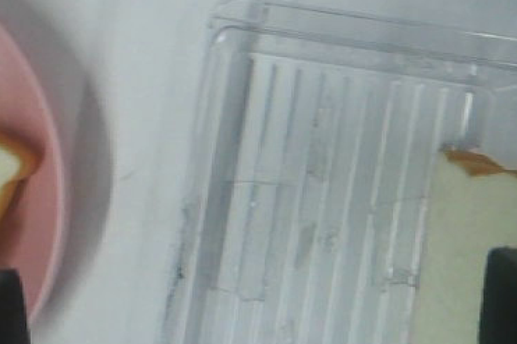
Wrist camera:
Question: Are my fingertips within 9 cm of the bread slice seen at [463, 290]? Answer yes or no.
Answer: No.

